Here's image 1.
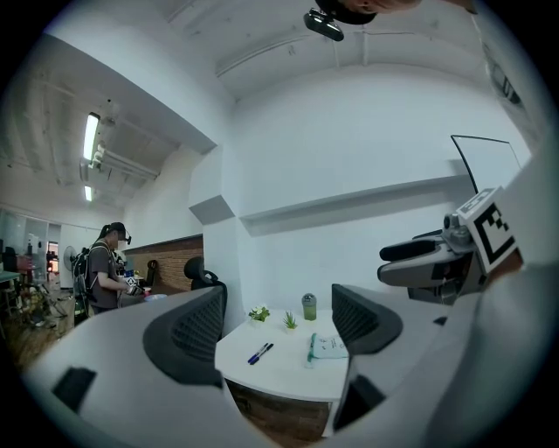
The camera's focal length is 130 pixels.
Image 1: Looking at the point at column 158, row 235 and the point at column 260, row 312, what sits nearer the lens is the point at column 260, row 312.
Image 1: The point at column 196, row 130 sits 32.2 inches from the camera.
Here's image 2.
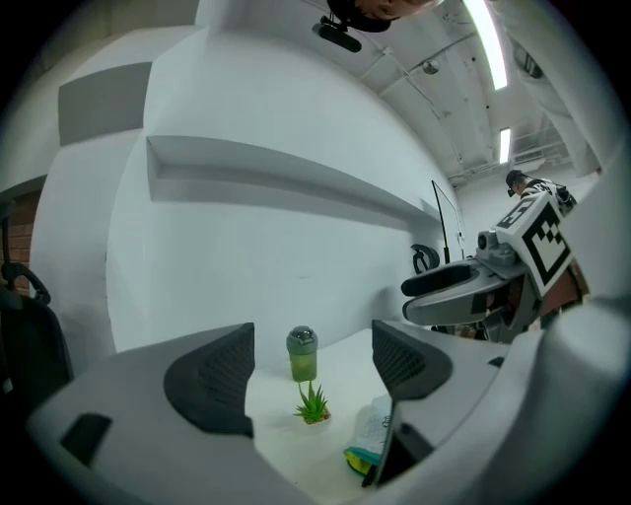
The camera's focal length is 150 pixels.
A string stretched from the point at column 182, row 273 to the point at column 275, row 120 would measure 25.3 inches.
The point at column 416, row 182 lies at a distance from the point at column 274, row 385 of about 66.3 inches.
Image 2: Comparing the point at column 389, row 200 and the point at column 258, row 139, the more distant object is the point at column 389, row 200.
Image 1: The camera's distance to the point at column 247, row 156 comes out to 42.7 inches.
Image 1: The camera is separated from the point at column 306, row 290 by 35.2 inches.
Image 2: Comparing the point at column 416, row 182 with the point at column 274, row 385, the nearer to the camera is the point at column 274, row 385.
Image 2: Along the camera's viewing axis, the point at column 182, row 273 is 15.2 inches out.
